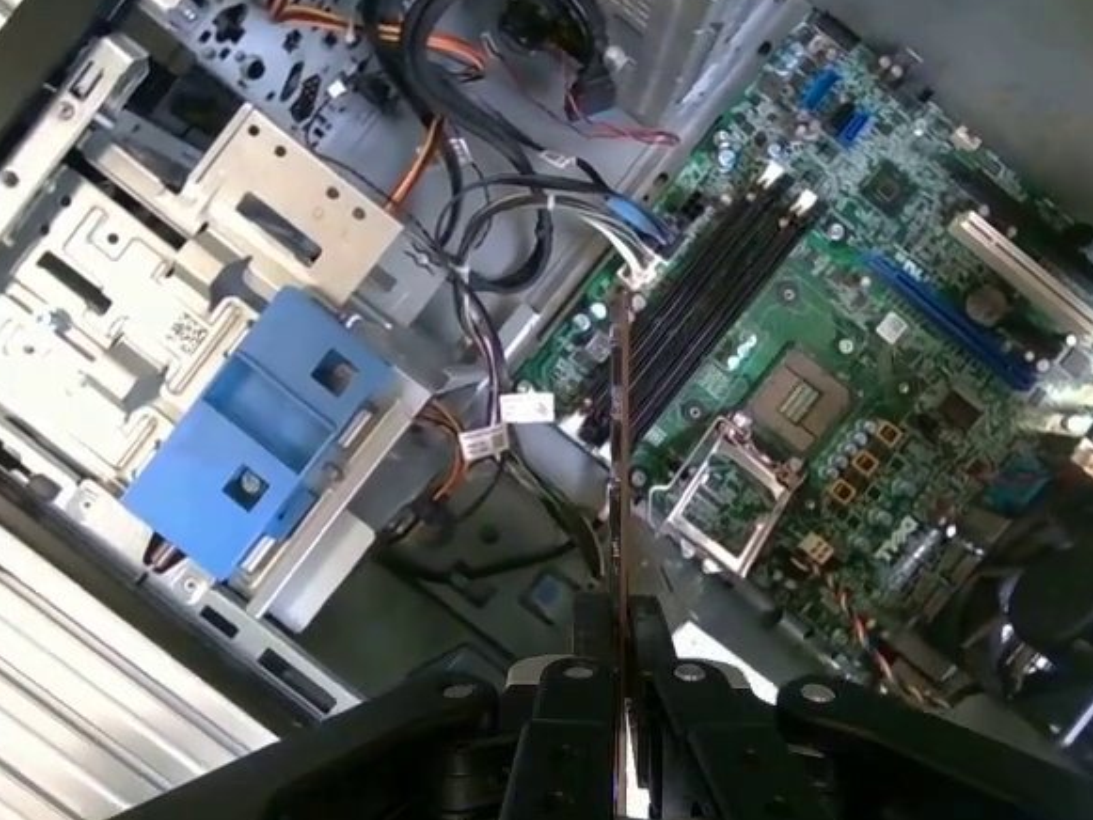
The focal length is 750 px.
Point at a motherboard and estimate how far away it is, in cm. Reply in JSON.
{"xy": [873, 316], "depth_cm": 36.9}
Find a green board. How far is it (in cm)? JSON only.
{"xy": [911, 380], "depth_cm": 37.1}
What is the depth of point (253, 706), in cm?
21.8
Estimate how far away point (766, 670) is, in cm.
24.3
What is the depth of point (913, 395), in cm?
37.1
